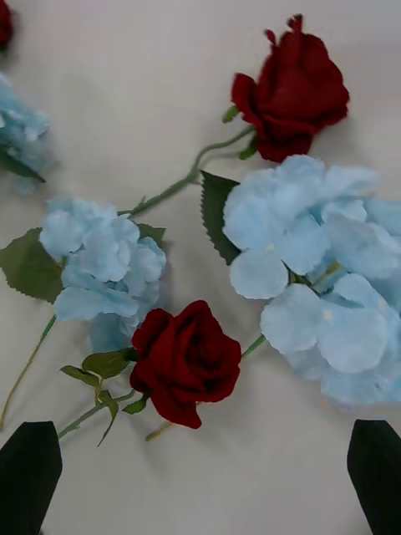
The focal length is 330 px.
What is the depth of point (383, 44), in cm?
25.6
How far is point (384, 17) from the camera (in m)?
0.257
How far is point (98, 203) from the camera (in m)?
0.356
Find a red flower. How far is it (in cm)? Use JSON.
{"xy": [185, 361], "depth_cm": 23.0}
